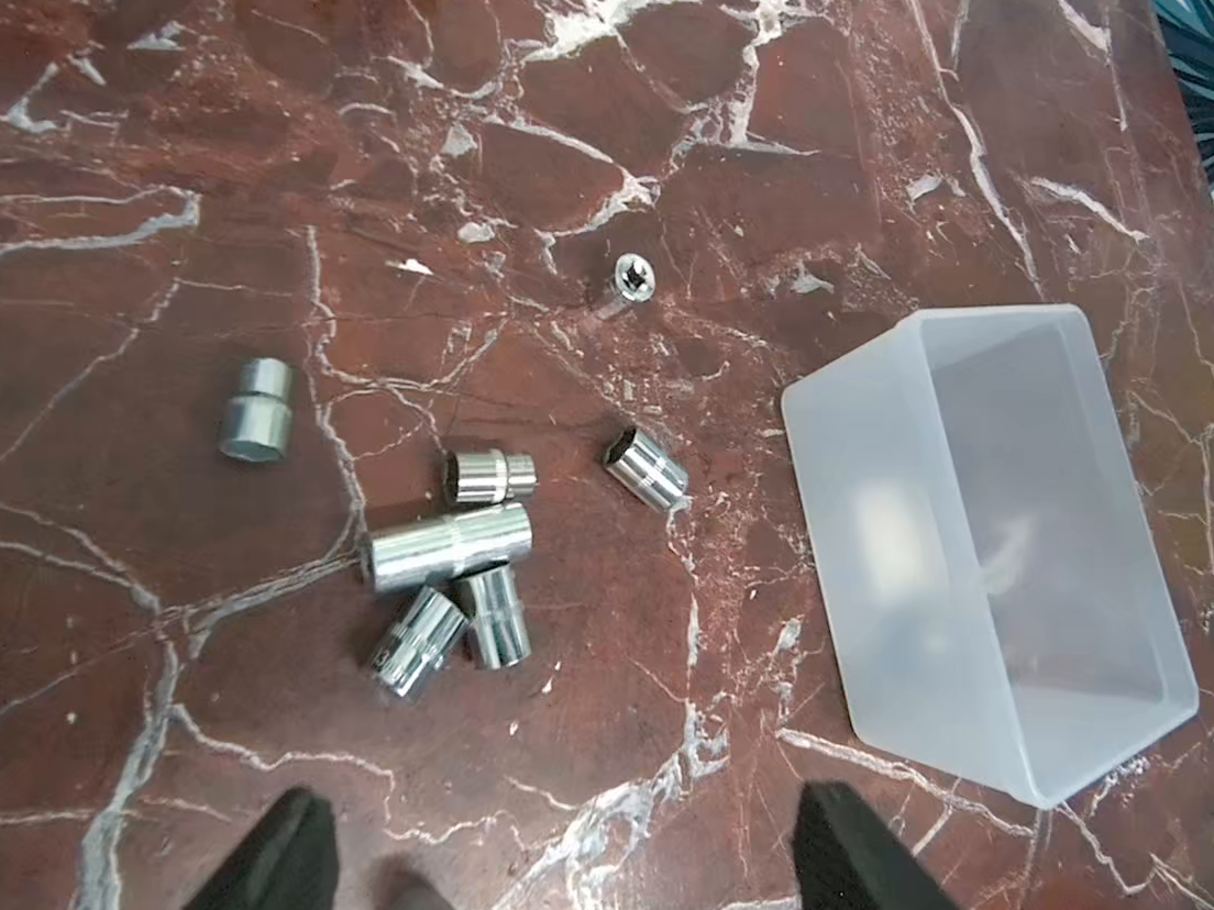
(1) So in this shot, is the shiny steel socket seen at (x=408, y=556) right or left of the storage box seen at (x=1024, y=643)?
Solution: left
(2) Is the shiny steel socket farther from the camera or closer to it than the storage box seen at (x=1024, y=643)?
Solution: closer
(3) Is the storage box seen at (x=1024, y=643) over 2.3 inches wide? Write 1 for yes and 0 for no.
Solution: 1
